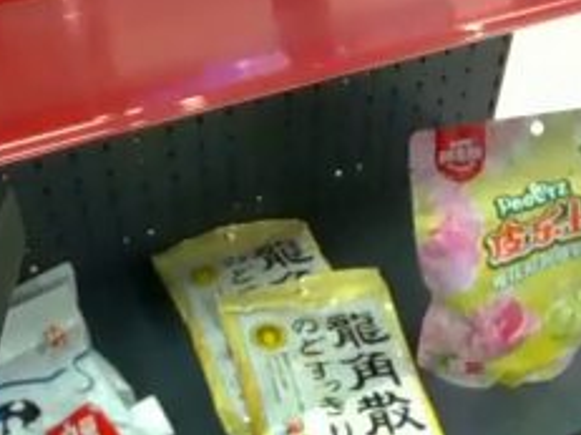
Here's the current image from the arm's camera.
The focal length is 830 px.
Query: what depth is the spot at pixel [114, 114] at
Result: 8.1 in
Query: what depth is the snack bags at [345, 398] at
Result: 22.3 in
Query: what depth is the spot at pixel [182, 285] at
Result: 25.6 in
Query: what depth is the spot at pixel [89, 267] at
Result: 26.0 in
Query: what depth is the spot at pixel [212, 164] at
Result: 26.2 in
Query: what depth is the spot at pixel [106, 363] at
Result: 22.7 in
